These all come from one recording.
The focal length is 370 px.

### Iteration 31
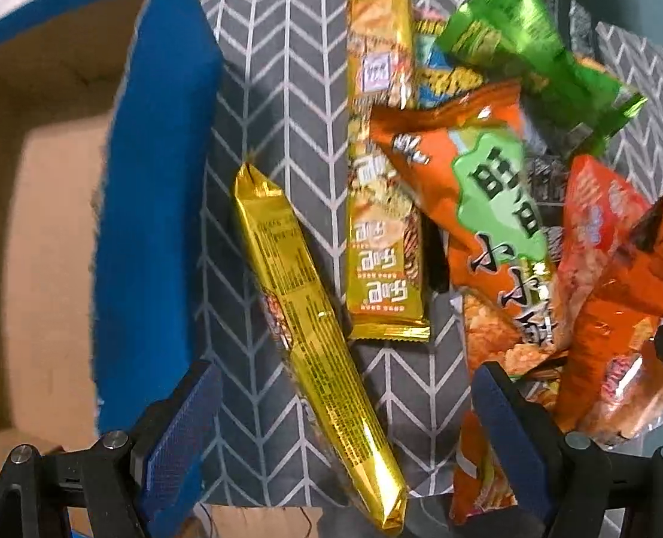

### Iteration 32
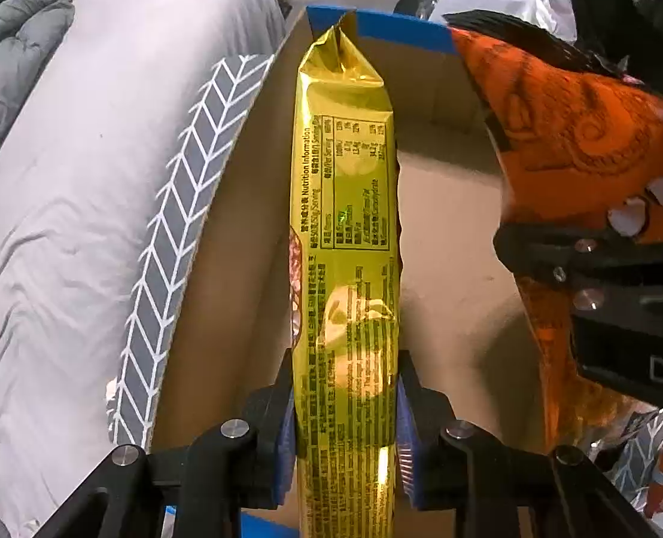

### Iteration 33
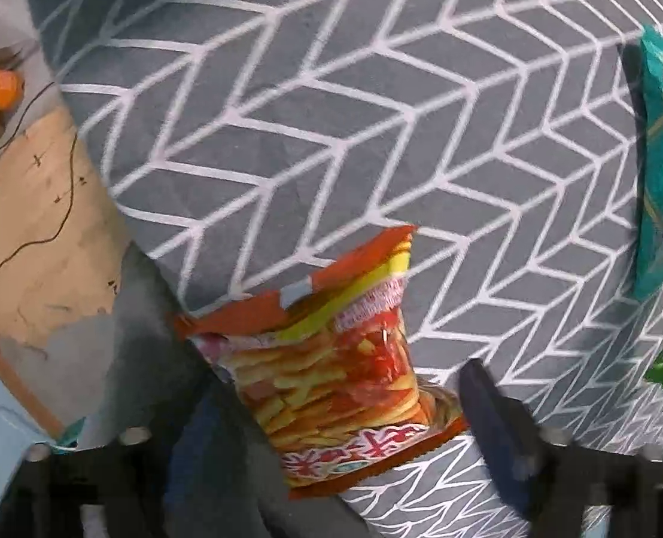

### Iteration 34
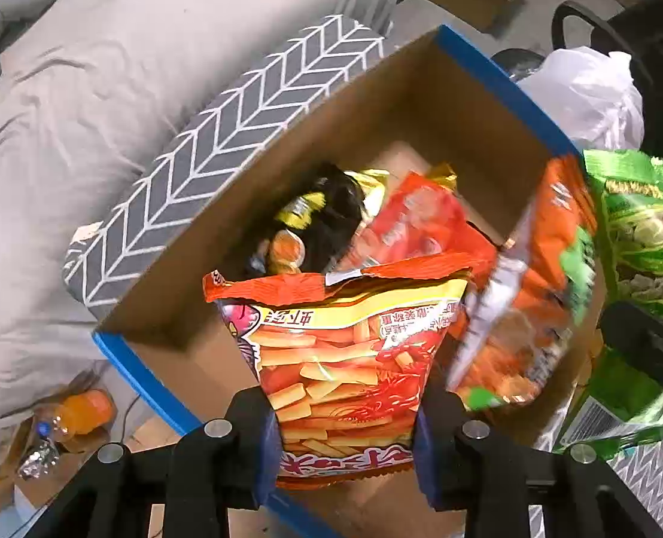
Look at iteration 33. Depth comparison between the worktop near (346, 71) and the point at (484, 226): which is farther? The point at (484, 226)

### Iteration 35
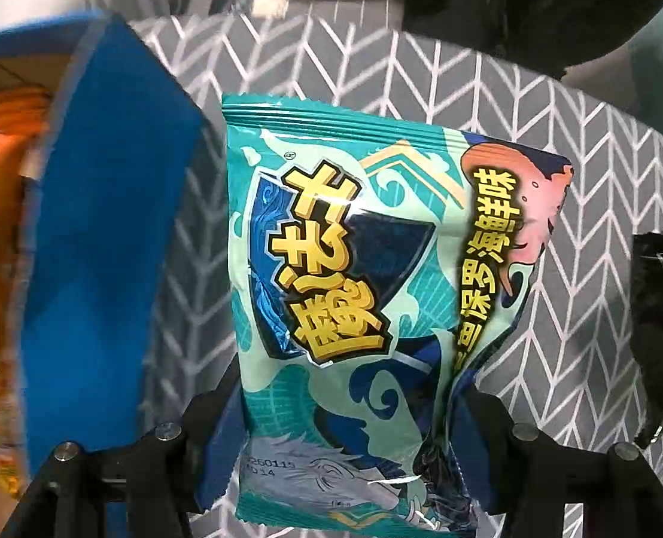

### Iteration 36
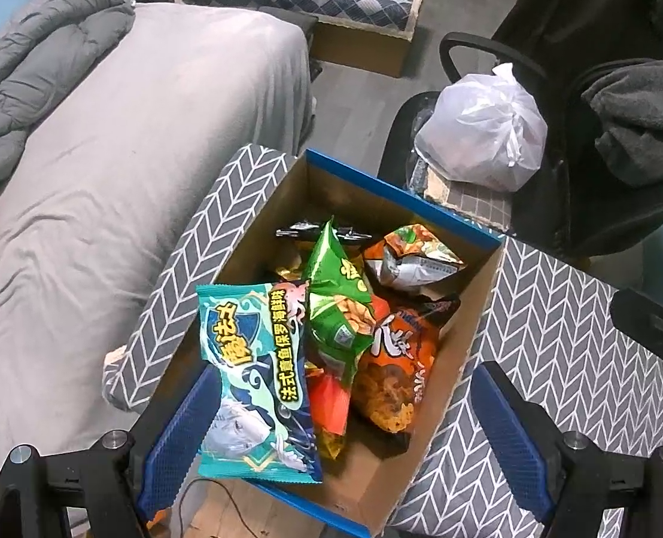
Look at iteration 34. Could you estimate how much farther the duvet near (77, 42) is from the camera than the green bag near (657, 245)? Approximately 46.6 cm
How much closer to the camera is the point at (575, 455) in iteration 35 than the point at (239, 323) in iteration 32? 16.9 cm
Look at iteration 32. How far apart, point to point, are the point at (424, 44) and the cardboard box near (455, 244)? Approximately 14.4 cm
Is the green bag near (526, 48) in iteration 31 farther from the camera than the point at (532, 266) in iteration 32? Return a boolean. True
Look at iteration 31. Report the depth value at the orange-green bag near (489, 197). Approximately 13.5 cm
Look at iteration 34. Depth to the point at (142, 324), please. Approximately 21.1 cm
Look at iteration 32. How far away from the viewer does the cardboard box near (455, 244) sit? Approximately 26.0 cm
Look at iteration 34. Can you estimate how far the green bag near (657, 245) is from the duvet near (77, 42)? Approximately 96.6 cm
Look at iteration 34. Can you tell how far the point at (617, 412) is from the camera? Approximately 10.3 cm
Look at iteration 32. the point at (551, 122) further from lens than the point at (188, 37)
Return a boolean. False
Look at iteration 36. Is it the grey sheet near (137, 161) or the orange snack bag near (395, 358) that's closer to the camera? The orange snack bag
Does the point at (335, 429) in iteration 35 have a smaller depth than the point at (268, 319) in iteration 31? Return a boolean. True
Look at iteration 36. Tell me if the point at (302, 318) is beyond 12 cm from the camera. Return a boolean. True
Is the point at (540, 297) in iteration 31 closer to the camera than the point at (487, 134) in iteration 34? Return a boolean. True
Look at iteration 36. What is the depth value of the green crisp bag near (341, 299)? Approximately 28.2 cm
